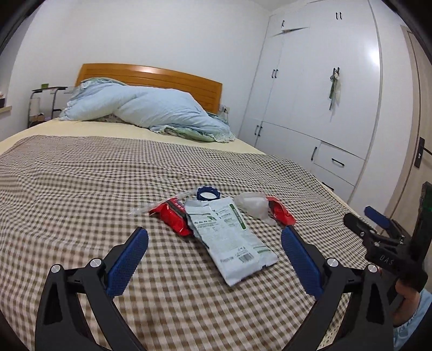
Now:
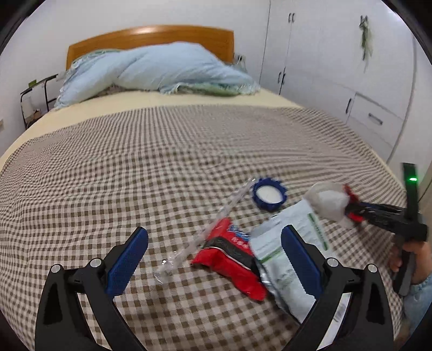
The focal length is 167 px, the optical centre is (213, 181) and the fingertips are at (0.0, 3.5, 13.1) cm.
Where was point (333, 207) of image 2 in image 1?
[253, 206]
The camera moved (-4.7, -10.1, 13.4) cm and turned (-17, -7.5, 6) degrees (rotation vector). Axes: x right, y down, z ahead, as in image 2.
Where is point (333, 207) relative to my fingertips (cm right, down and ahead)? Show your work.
Same point in image 1: (253, 206)
Lens distortion: too large to triangulate
Depth by eye ≈ 20.5 cm
Right of the camera ≈ 18.3 cm
Down from the camera ≈ 3.9 cm
From the fingertips = (right, down, depth) − fingertips = (18.3, 3.9, 20.5) − (0.0, 3.5, 13.1) = (18.3, 0.4, 7.4) cm
Is that point where the fingertips would close? no
